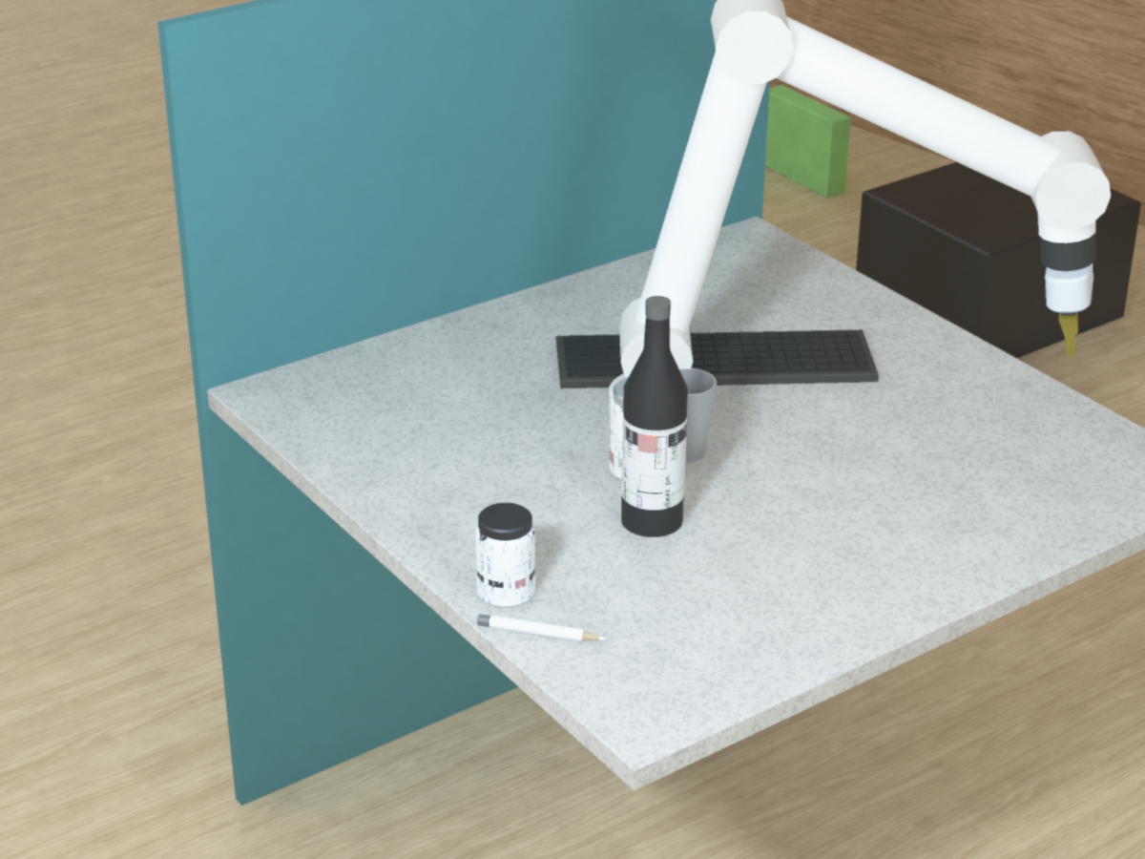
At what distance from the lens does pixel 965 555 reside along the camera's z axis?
251.7cm

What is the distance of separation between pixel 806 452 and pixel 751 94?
476mm

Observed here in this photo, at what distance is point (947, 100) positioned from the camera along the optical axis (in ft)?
8.447

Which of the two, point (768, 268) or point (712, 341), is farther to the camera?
point (768, 268)

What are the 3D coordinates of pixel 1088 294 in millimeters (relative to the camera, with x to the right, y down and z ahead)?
(653, -171, 2669)

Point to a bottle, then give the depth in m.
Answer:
(654, 431), 2.472 m

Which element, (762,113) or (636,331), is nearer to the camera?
(636,331)

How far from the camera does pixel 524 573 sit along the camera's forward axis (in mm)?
2401

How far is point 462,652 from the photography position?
336.1cm

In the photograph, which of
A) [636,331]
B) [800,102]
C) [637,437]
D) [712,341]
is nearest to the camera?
[637,437]

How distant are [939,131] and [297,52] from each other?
82.1 centimetres

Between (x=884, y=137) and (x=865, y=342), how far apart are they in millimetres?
2617

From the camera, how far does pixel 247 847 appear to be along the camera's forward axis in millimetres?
3141

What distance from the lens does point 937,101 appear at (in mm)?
2567

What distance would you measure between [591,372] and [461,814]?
77.1cm

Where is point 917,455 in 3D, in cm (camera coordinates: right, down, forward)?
(44.4, 3.4, 271.3)

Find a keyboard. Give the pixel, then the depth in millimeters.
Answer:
(733, 358), 2899 millimeters

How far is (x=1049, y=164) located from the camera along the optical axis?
8.549ft

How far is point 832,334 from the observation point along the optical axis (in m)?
2.965
